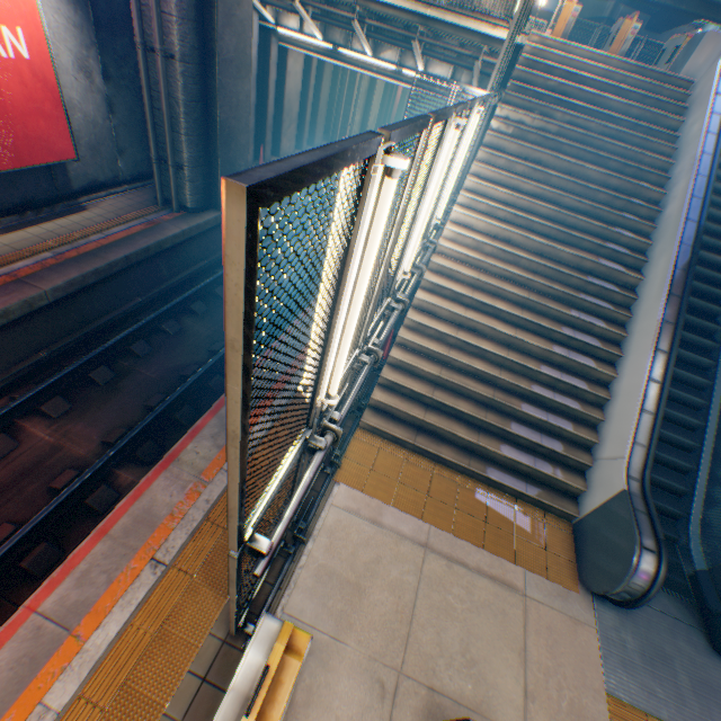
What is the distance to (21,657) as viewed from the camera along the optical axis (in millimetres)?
3580

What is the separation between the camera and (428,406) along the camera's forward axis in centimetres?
666

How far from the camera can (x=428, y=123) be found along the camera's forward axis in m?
2.66

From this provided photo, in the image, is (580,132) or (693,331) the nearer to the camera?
(693,331)

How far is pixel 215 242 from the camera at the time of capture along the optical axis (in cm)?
1174

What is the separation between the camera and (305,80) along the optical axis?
1705cm

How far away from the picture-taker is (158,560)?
14.5 feet

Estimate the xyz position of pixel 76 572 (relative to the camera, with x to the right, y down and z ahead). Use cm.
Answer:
(-328, 245, 416)

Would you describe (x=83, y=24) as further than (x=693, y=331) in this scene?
Yes

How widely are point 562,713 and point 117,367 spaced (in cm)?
935

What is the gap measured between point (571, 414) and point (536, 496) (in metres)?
1.67

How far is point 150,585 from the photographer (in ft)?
13.9

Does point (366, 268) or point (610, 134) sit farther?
point (610, 134)

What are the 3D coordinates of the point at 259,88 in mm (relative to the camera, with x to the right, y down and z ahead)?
(-4031, -10878, 14414)

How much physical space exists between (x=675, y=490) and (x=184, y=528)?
325 inches

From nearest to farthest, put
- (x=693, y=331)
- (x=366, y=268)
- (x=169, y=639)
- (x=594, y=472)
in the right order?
(x=366, y=268), (x=169, y=639), (x=594, y=472), (x=693, y=331)

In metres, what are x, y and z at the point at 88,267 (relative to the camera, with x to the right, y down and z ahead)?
(-6.14, -2.10, 8.14)

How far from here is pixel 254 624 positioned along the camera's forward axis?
161 inches

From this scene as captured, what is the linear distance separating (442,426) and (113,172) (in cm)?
1179

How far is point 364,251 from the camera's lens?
2230 millimetres

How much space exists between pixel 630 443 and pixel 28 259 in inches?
479

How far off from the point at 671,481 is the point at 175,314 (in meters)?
11.4

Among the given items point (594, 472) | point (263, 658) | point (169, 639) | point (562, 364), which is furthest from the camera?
point (562, 364)
